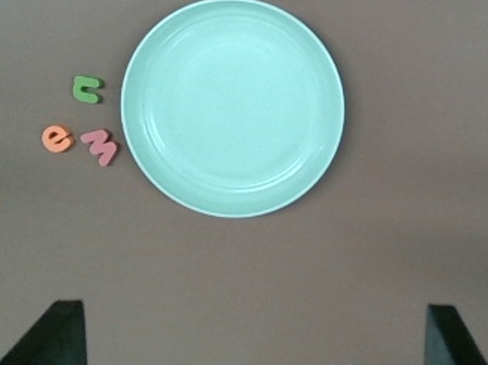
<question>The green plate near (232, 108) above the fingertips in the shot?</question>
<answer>Yes.</answer>
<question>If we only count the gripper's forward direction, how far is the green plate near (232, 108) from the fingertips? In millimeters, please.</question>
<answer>Along the gripper's pointing direction, the green plate near (232, 108) lies ahead of the fingertips by 374 mm.</answer>
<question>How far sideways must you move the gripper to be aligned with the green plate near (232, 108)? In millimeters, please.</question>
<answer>The left/right gap between the gripper fingers and the green plate near (232, 108) measures 46 mm to the left.</answer>
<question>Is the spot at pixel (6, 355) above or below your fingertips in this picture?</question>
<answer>In the picture, the spot at pixel (6, 355) is below the fingertips.</answer>
